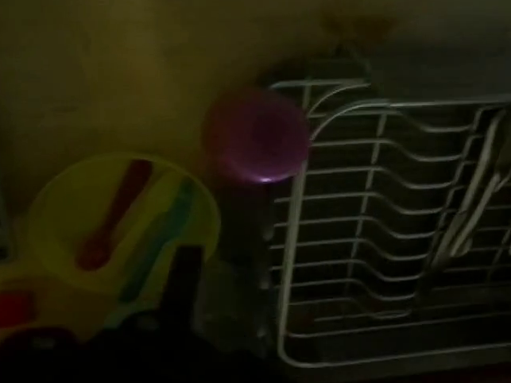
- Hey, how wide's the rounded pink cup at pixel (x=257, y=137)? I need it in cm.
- About 7.6 cm.
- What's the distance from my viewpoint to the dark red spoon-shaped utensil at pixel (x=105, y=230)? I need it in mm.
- About 585 mm.
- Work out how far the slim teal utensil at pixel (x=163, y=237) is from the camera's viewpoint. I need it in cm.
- About 59.6 cm.
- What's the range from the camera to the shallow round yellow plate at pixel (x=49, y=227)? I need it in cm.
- About 57.3 cm.
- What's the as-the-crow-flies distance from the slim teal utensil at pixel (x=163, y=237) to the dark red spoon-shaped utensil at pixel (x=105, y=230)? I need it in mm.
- About 58 mm.
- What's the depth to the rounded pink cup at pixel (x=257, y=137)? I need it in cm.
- About 38.8 cm.
